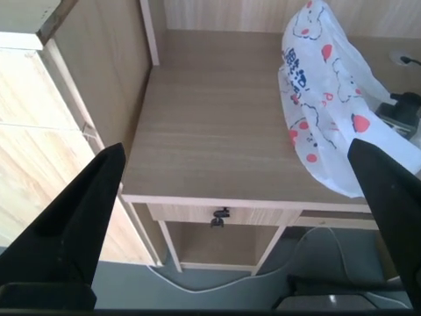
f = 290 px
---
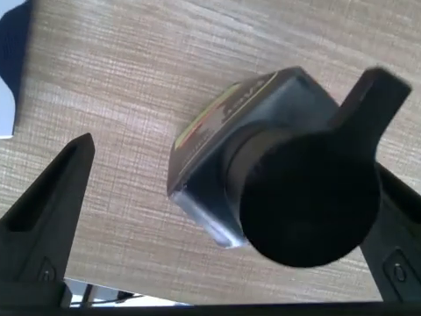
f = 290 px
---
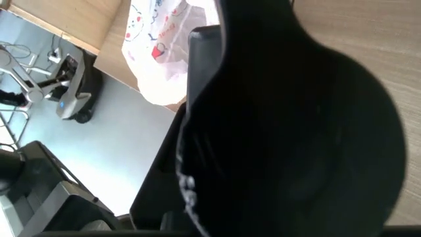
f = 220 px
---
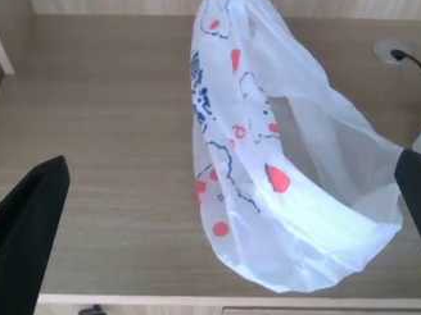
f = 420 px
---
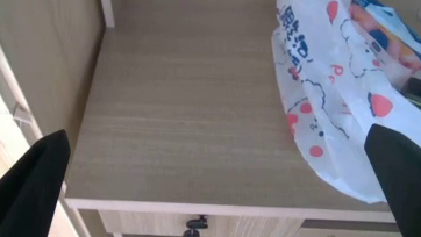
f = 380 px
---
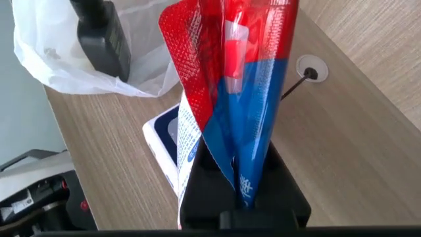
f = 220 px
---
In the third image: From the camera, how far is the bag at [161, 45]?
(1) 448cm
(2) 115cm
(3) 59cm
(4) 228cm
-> (3) 59cm
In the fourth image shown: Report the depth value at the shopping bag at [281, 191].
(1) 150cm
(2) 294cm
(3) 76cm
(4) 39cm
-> (4) 39cm
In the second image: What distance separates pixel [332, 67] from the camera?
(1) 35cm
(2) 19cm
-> (2) 19cm
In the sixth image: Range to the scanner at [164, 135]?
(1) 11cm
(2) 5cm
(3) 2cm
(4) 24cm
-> (4) 24cm
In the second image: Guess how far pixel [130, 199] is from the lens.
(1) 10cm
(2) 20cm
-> (2) 20cm
